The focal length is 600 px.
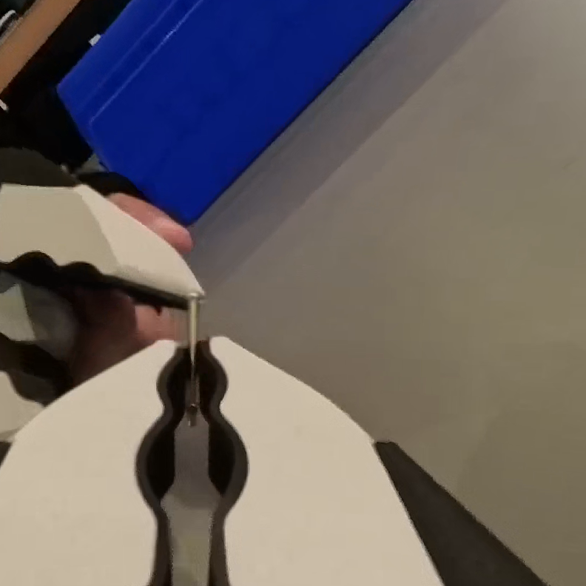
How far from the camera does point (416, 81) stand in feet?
1.27

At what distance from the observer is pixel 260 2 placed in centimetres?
40.4

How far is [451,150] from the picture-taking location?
12.72 inches

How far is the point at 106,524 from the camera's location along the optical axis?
73 mm

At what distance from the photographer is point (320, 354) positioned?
0.914ft

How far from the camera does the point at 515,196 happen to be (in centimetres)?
27.6
